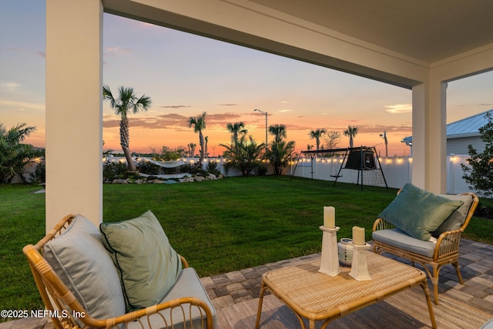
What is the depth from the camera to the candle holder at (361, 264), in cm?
145.0
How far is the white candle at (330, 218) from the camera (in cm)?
152.8
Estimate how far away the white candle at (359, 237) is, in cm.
149.1
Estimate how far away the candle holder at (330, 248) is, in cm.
152.2
